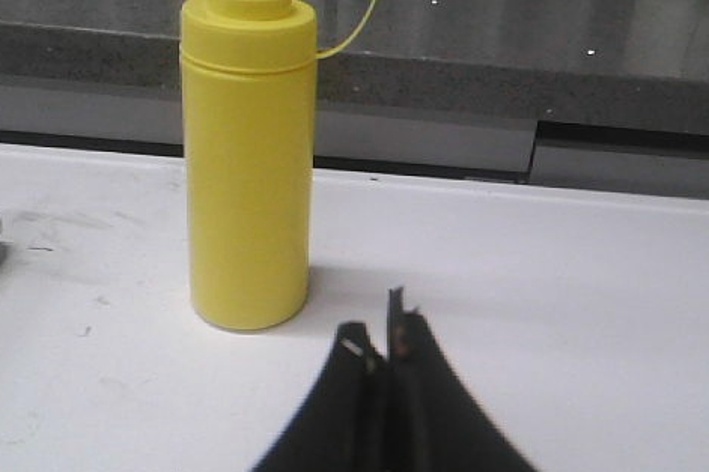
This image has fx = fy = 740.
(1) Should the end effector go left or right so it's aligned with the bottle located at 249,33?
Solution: Left
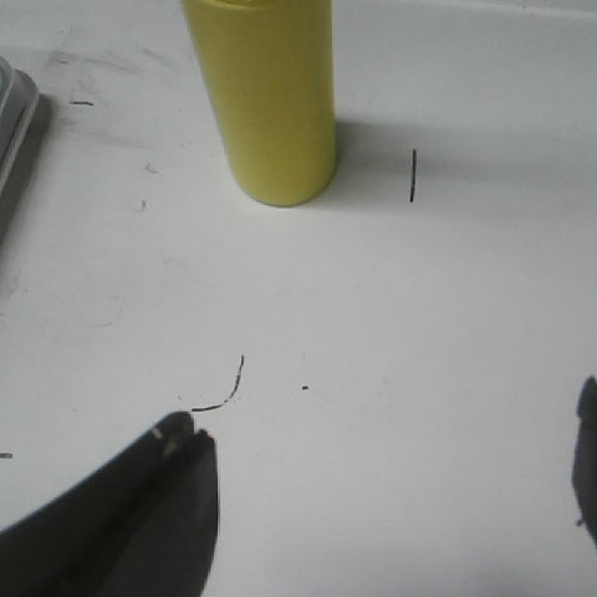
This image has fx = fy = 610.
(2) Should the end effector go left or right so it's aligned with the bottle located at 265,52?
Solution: Left
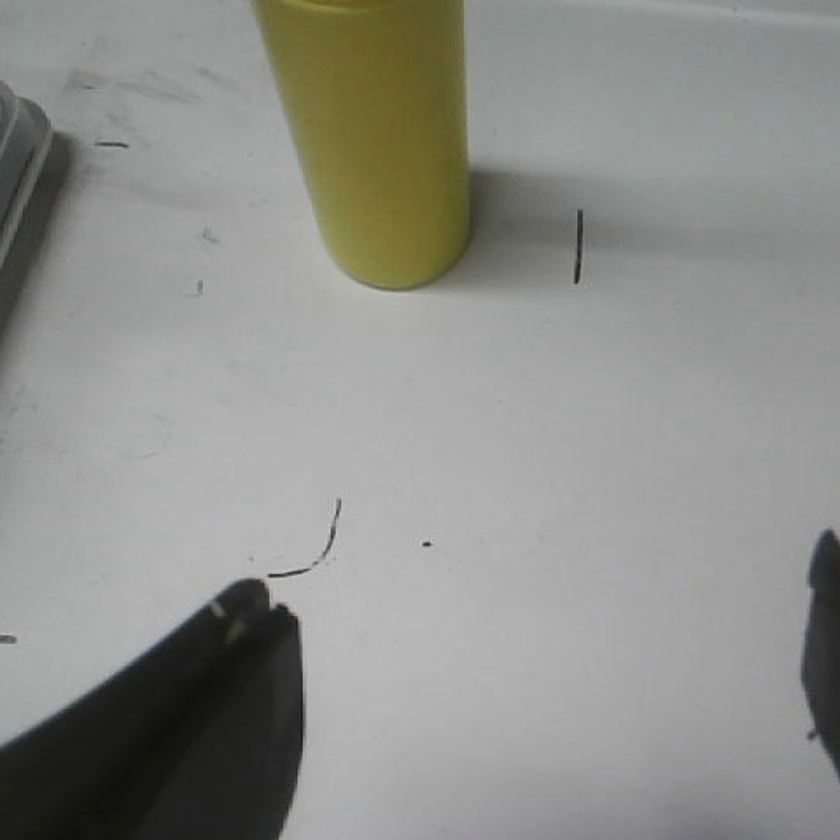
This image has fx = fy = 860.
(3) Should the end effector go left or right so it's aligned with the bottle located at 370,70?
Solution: Left
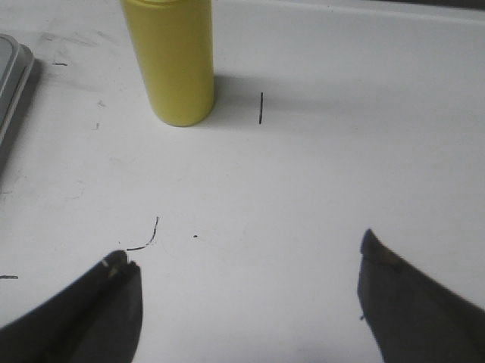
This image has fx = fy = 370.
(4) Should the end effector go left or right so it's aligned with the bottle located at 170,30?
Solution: Left
